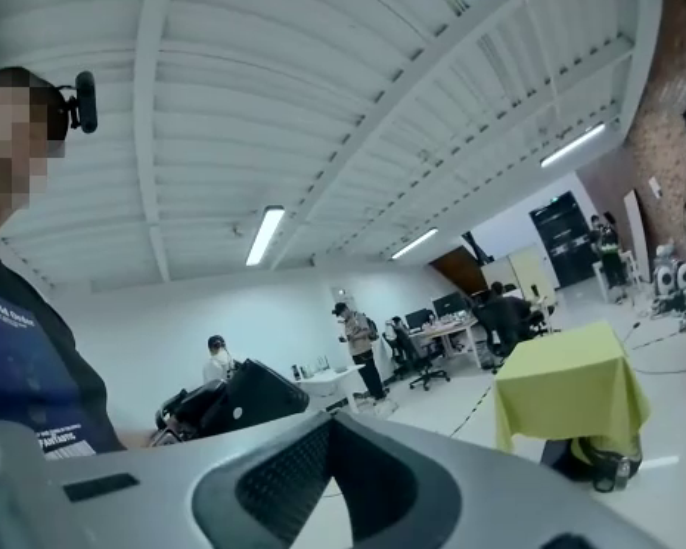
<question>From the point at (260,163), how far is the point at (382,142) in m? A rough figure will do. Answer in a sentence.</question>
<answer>The distance is about 1.3 m.</answer>
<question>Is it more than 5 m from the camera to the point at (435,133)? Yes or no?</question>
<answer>no</answer>
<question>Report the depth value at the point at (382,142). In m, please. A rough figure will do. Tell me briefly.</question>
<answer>About 2.3 m.</answer>
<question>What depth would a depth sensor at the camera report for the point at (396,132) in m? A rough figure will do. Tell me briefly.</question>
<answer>2.2 m or so.</answer>
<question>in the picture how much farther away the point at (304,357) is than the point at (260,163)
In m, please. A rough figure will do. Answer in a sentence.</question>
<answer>The point at (304,357) is 1.5 m farther back.</answer>
